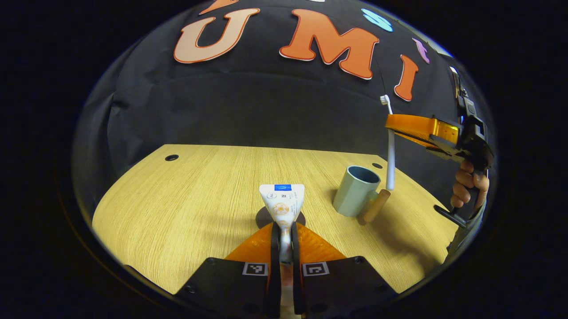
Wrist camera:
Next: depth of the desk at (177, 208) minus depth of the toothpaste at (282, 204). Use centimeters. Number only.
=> 7.2
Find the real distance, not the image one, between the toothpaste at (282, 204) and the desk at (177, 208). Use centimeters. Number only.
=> 22.3
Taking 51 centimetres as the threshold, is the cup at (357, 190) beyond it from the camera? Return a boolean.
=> False
